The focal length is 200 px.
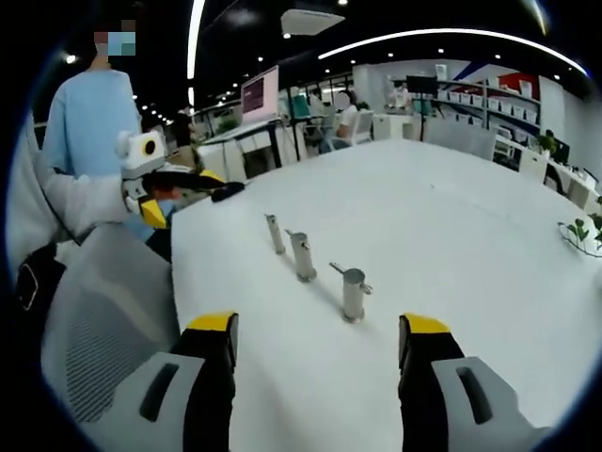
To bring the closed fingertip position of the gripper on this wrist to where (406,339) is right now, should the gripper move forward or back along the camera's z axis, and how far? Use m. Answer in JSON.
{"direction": "back", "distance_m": 0.047}

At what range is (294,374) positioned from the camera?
0.152m

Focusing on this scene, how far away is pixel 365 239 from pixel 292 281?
13.1cm

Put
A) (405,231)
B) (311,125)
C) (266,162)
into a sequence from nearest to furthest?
(405,231)
(266,162)
(311,125)

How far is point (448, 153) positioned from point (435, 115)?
3.924m

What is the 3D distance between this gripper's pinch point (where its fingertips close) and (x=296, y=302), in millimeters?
104

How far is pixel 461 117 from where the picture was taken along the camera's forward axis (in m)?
3.252

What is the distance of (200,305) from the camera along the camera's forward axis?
0.754ft

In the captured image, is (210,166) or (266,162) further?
(266,162)

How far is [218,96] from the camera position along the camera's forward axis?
13.438 feet

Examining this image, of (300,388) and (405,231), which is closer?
(300,388)

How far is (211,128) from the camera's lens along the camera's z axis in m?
3.699

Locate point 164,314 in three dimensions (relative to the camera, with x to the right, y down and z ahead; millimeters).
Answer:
(-222, 127, 221)

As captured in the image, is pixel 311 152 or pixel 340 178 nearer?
pixel 340 178

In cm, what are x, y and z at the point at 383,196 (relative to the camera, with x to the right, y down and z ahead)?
(16.0, -7.4, 41.6)

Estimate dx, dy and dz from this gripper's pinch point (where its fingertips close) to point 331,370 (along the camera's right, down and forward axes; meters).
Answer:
(0.015, 0.069, 0.026)

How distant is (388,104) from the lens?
410.3 cm

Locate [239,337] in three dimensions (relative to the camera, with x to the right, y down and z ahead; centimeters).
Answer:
(-8.0, 12.0, 18.9)

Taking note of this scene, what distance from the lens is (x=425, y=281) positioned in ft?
0.712

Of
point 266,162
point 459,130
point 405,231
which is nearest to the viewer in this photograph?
point 405,231

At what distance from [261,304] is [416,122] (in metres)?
4.302

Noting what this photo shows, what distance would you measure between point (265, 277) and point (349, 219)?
0.180m

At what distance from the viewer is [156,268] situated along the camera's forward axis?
27.2 cm

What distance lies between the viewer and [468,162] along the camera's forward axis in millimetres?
603

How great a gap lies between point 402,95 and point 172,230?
5019mm

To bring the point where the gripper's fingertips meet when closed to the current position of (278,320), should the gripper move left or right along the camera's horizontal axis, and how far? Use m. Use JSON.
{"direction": "left", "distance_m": 0.040}

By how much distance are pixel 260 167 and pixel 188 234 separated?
7.840 feet
